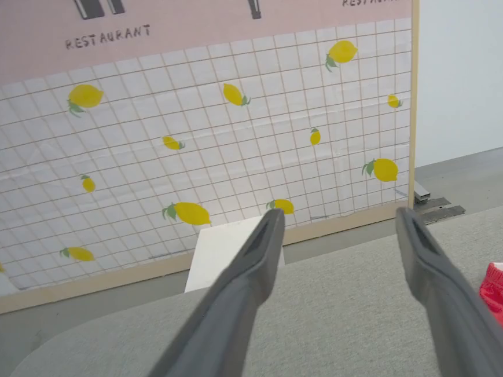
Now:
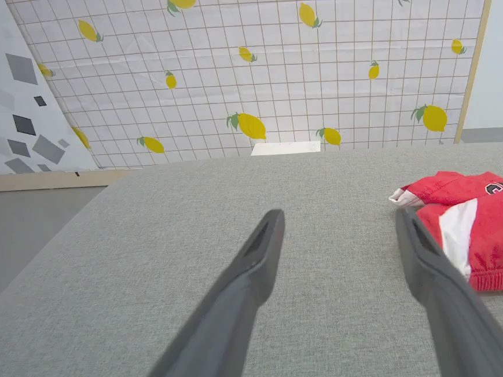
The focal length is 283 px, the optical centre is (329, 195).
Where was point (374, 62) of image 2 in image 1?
[314, 128]
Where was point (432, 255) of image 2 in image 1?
on the gripper
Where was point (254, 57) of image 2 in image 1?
[181, 144]
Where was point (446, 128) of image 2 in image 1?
[399, 177]
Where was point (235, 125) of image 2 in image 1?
[173, 216]
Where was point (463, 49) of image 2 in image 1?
[400, 102]
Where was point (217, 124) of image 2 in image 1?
[152, 219]
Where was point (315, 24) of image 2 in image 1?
[244, 101]
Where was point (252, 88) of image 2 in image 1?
[185, 176]
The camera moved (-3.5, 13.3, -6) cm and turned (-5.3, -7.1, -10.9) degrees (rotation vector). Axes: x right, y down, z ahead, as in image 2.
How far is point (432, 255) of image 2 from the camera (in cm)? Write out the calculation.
Same point in image 1: it moves with the camera, so can't triangulate
Depth ≈ 8.1 cm
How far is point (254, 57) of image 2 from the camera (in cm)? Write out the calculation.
Same point in image 1: (181, 144)
Lens distortion: small
With the camera's turn undone = (181, 144) rotated by (5.3, 7.1, 10.9) degrees = (234, 97)
Shift in y = 97 − 57 = 40 px
Pixels from centre = 97 − 195 = -98 px
Depth = (focal length × move down − pixels from centre × move ahead) / shift = (283 × 13.3 − (-98) × (-6)) / 40 = (3763.9 − 588) / 40 = 3175.9 / 40 = 79.4 cm
